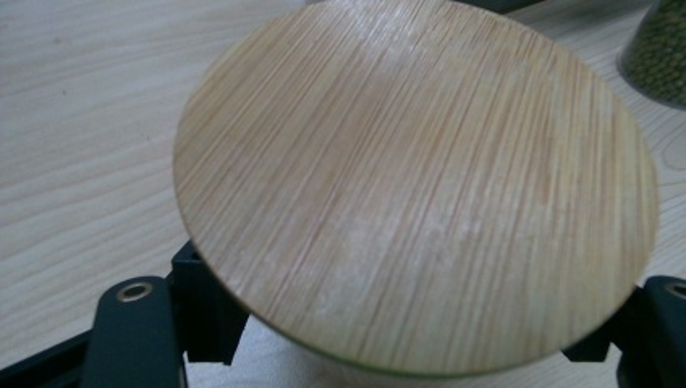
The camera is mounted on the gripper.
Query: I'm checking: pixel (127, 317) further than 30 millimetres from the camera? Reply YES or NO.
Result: YES
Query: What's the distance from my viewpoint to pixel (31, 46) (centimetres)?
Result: That's 24.1 centimetres.
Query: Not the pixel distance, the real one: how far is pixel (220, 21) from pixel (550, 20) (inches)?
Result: Looks like 8.6 inches.
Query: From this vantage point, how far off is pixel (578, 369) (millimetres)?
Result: 123 millimetres, roughly.
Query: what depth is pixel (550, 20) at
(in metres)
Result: Somewhere near 0.221 metres.
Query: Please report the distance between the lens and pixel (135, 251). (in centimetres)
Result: 15.8 centimetres.
